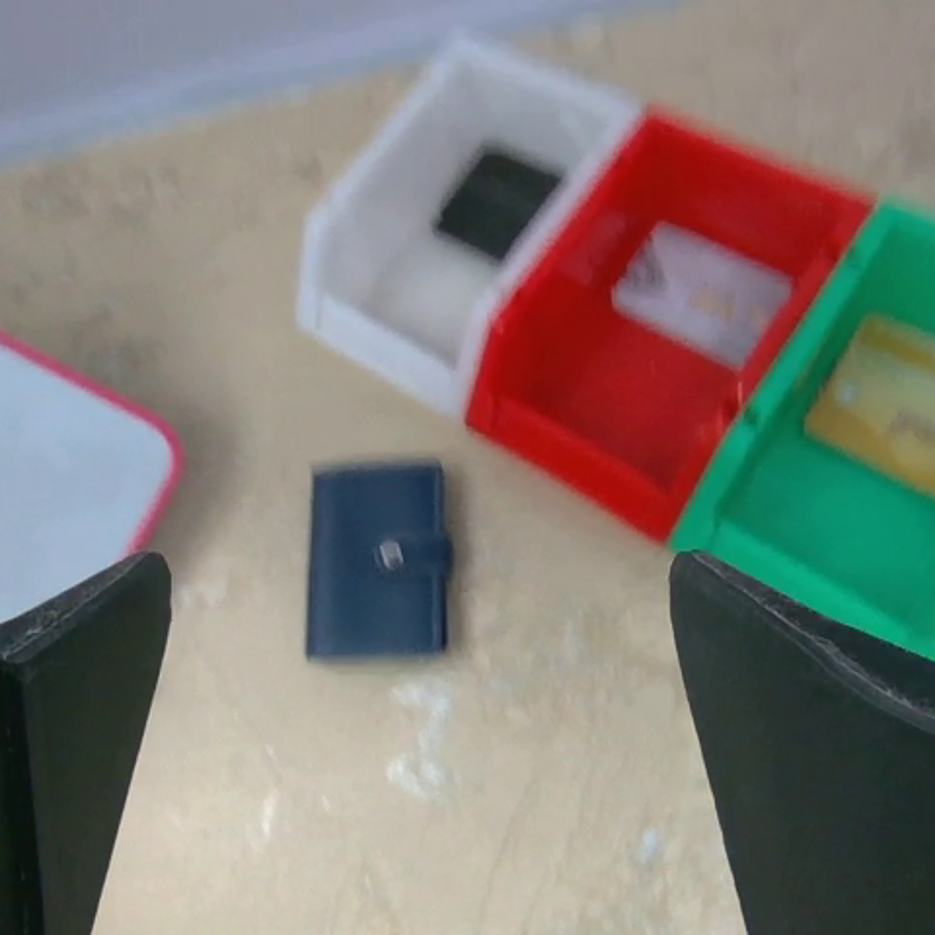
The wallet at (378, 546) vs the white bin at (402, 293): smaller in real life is the wallet.
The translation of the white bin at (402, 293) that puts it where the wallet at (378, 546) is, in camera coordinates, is 0.010 metres left, 0.147 metres down and 0.070 metres back.
